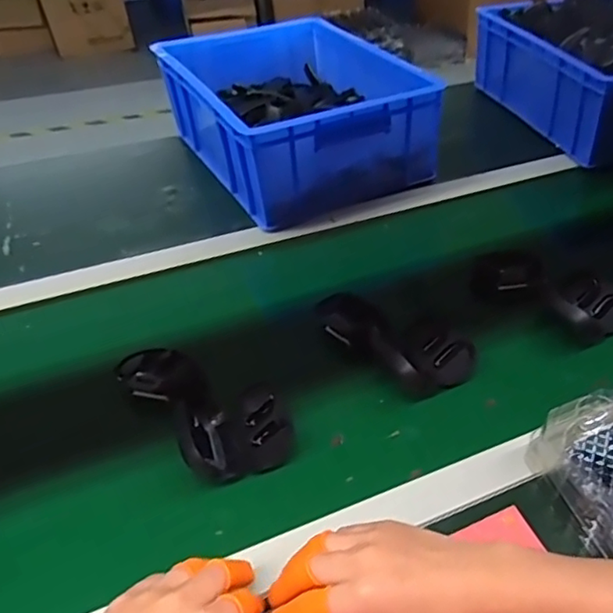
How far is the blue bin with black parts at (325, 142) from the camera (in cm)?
95.1
